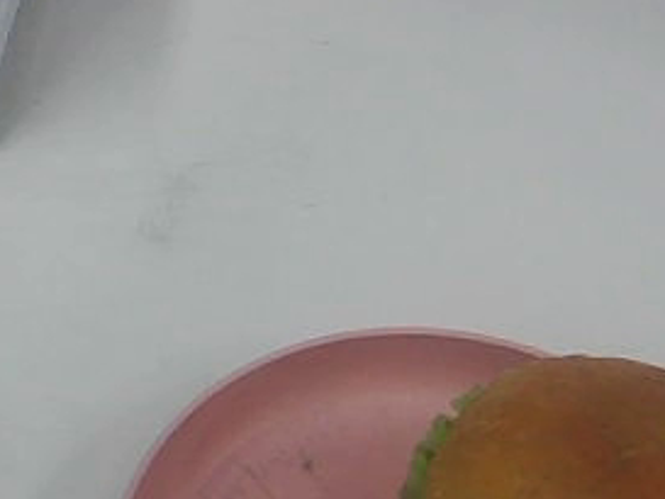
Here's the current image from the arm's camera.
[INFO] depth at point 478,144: 57.0 cm.
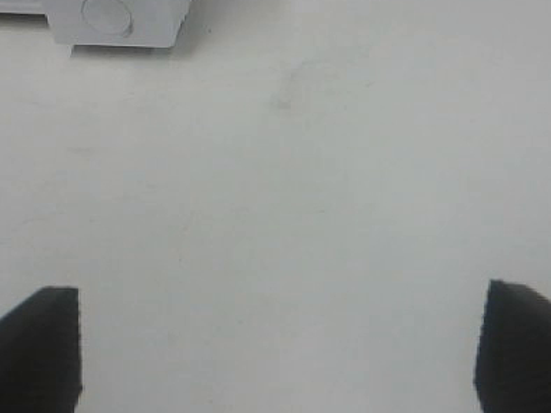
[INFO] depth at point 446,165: 46.9 cm.
